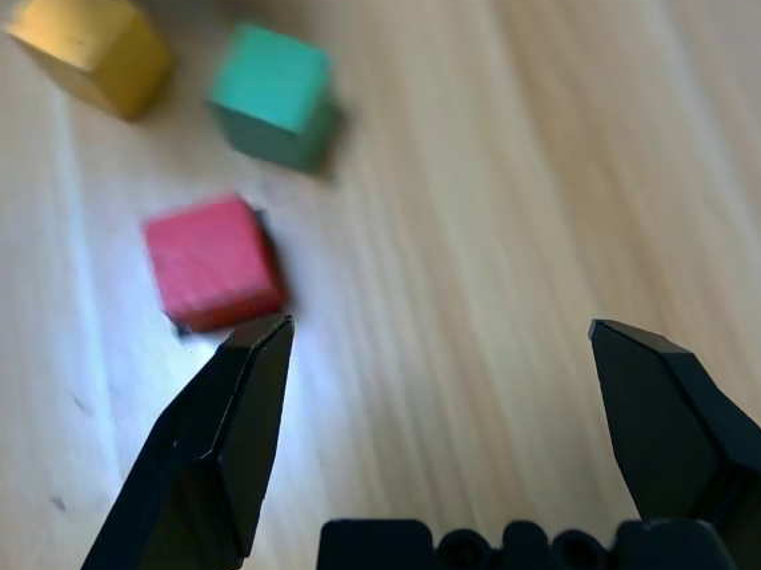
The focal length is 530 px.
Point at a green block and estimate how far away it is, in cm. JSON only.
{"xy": [269, 100], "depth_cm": 21.7}
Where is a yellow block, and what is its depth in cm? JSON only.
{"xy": [95, 43], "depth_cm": 21.9}
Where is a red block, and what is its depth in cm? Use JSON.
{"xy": [216, 273], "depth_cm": 19.8}
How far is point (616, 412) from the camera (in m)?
0.12
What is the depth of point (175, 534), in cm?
7.3
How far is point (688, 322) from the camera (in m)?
0.24
